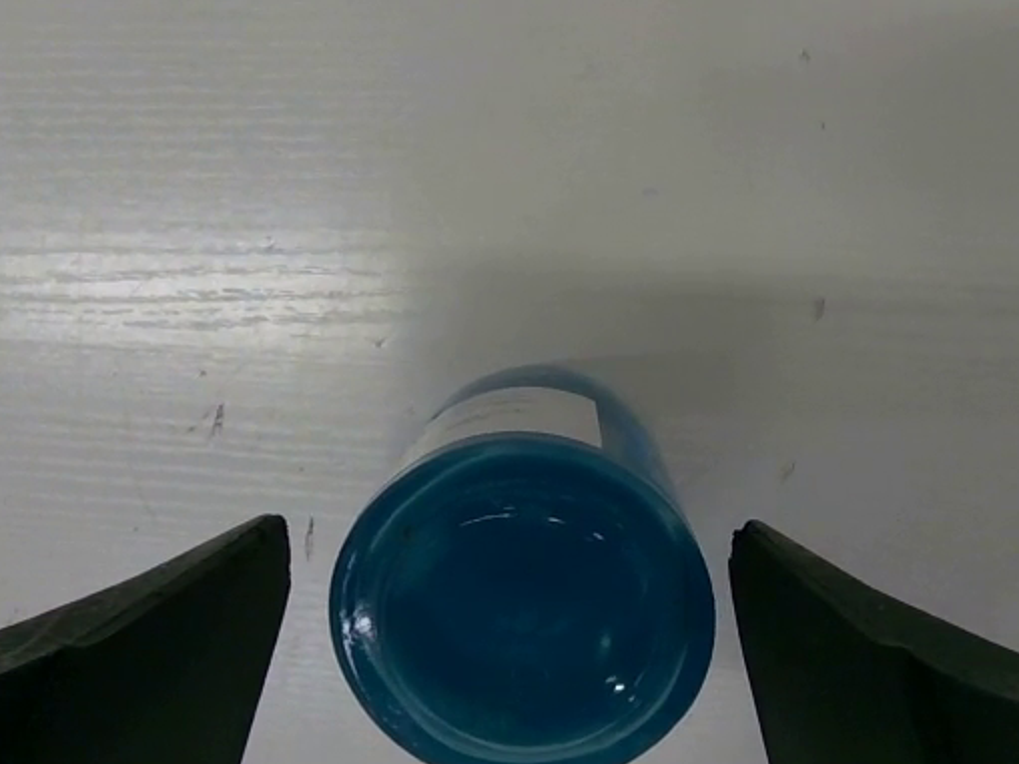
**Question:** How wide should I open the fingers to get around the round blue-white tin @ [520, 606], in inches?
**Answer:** A grasp on the round blue-white tin @ [520, 606] requires a jaw opening of about 2.5 inches.

